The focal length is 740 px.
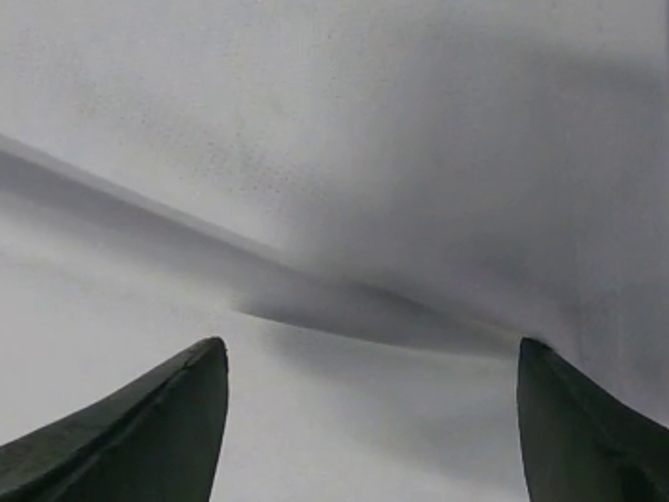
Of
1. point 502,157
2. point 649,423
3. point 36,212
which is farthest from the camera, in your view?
point 36,212

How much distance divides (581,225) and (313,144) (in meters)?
0.050

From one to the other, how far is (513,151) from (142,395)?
0.071 m

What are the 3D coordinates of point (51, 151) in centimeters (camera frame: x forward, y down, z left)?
(16.2, -2.1, 5.9)

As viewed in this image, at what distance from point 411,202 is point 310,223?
0.022 m

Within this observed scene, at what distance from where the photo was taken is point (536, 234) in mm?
131

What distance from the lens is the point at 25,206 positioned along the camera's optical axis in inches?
6.85

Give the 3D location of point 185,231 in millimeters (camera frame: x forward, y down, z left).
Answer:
(161, -4, 31)

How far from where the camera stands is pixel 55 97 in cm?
15.3

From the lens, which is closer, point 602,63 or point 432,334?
point 602,63

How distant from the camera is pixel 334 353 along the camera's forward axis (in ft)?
0.542

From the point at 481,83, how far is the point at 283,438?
0.353 feet

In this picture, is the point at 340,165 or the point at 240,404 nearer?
the point at 340,165

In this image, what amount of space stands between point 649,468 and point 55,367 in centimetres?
16.7

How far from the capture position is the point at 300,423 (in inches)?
7.19

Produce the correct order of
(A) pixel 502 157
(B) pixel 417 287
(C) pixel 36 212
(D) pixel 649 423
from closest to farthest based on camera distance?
(D) pixel 649 423
(A) pixel 502 157
(B) pixel 417 287
(C) pixel 36 212

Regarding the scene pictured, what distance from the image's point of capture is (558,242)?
130mm

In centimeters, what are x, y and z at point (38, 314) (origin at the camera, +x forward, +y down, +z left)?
(19.4, 1.6, 7.5)

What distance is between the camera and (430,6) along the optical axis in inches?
4.57

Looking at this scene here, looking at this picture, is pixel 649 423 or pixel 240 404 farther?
pixel 240 404

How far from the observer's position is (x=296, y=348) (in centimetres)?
16.9

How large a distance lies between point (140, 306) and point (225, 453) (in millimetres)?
49

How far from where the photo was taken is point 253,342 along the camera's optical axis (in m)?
0.172
